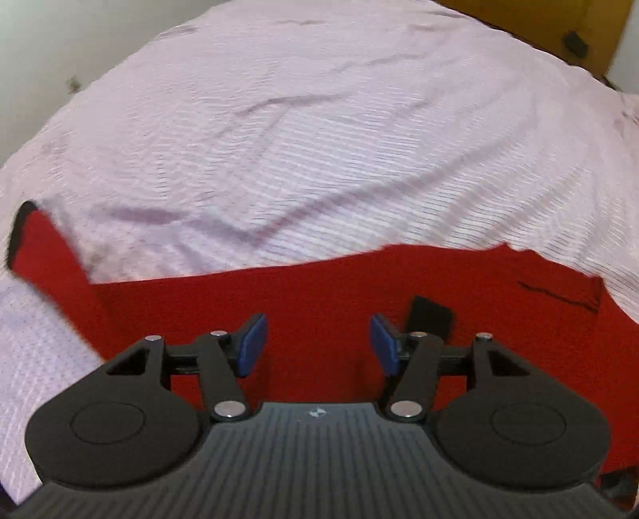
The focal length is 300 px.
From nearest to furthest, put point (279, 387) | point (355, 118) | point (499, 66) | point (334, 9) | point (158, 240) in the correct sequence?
point (279, 387) → point (158, 240) → point (355, 118) → point (499, 66) → point (334, 9)

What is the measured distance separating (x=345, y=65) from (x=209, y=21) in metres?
0.52

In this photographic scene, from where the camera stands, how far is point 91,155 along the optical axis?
0.984ft

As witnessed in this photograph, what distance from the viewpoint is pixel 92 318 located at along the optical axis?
164 millimetres

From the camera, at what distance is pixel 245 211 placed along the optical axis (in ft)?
0.86

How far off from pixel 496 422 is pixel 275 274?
202mm

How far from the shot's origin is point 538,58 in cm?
61.6

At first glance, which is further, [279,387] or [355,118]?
[355,118]

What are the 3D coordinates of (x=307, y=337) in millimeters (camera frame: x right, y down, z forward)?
(-10, 62, 212)

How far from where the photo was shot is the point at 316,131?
33.0cm

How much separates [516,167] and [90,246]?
1.676 ft

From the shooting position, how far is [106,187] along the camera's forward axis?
27.0 centimetres

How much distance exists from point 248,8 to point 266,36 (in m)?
0.33

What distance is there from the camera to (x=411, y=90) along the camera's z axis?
39.5 cm

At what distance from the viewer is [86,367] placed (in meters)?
0.19

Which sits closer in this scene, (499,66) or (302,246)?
(302,246)

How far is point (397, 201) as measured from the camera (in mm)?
281

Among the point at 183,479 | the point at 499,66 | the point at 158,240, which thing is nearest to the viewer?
the point at 183,479

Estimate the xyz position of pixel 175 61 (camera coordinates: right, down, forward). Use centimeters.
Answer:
(-29.4, -38.4, 45.2)

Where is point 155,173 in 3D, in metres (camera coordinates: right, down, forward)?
(-0.186, -0.088, 0.287)

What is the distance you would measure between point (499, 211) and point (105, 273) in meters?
0.41

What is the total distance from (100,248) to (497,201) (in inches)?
16.61

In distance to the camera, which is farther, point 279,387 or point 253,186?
point 253,186
